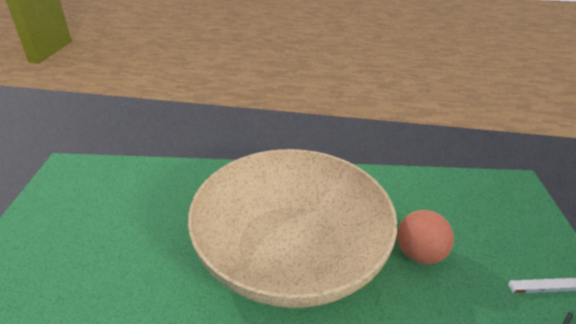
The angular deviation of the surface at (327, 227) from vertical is 90°.
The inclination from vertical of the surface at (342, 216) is 62°.
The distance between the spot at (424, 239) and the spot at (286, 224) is 15.7cm.
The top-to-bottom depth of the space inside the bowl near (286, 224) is 5.2cm.
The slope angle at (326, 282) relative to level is 26°.
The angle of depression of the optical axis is 37°.
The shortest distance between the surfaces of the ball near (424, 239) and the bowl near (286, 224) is 1.1cm.
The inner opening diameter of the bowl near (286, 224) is 21.1cm.
